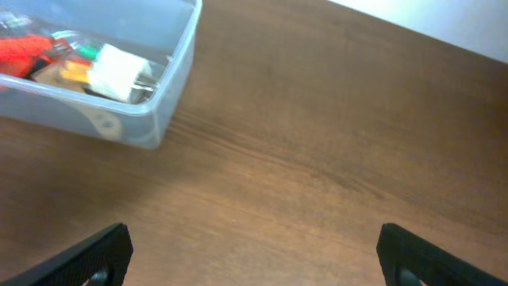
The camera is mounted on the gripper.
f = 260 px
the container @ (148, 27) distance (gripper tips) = 13.8 in
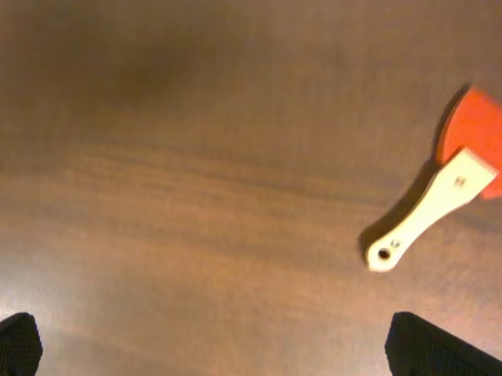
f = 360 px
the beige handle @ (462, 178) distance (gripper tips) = 12.3 in
